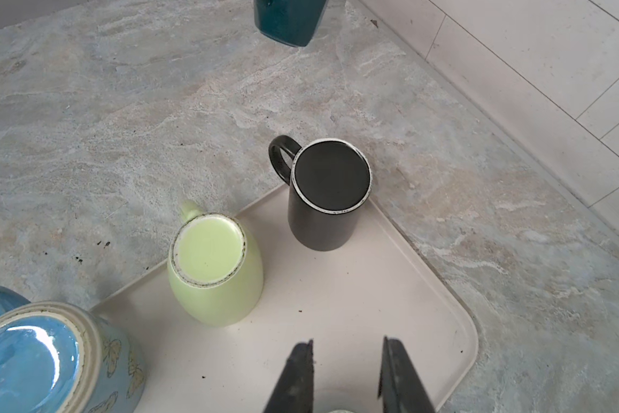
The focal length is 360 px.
Measured horizontally, which is nearer the right border of the photo: the blue mug at pixel <42, 387> or the green mug at pixel <217, 280>?
=> the green mug
Numbering them 1 and 2 from the left in this photo, which gets number 1, the green mug at pixel <217, 280> or the blue mug at pixel <42, 387>?
=> the blue mug
Would `dist(the blue mug at pixel <42, 387>) < dist(the black mug at pixel <327, 173>)` evaluate to true, with dist measured from the camera?
=> yes
